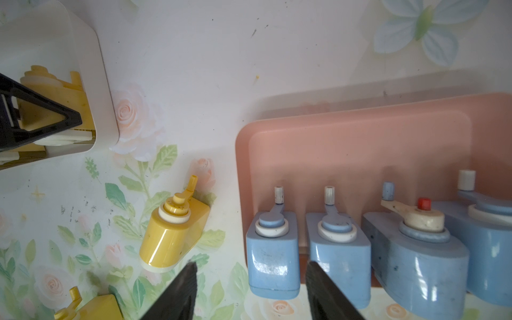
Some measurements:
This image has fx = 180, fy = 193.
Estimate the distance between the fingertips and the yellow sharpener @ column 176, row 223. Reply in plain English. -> The fingertips are 0.136 metres from the yellow sharpener @ column 176, row 223.
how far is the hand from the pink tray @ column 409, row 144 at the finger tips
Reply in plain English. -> Looks like 0.229 metres.
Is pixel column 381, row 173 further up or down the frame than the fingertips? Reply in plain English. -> In the frame, pixel column 381, row 173 appears further up.
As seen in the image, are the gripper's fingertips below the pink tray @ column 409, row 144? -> Yes.
